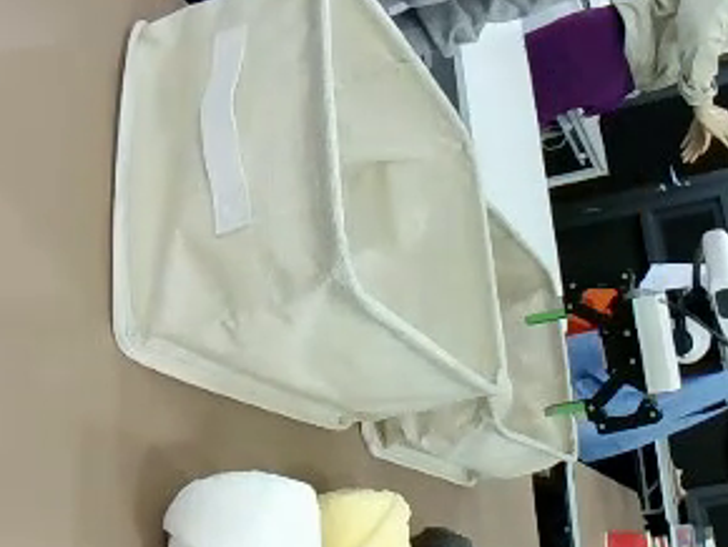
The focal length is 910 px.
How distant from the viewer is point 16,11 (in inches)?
17.51

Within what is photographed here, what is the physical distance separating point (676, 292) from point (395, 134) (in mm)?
256

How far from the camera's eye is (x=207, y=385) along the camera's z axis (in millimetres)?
534

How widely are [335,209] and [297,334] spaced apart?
0.074 m

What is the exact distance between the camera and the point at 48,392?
1.353 ft

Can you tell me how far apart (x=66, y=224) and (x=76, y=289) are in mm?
34

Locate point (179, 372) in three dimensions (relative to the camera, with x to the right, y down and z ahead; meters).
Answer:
(-0.106, 0.055, 0.512)

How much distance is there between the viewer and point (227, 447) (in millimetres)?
546

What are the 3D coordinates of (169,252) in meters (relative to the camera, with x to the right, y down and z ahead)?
(-0.103, -0.013, 0.479)

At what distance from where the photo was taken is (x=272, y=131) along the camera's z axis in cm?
47.2

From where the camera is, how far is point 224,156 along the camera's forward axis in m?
0.479

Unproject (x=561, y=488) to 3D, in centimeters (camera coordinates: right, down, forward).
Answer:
(45.3, 49.1, 202.5)

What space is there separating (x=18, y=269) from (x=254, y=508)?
165 mm

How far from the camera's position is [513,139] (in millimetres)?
1636

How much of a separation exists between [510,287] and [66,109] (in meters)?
0.623

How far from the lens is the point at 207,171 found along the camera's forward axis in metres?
0.482

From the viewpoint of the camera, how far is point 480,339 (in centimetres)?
68.3

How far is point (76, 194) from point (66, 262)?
0.131ft
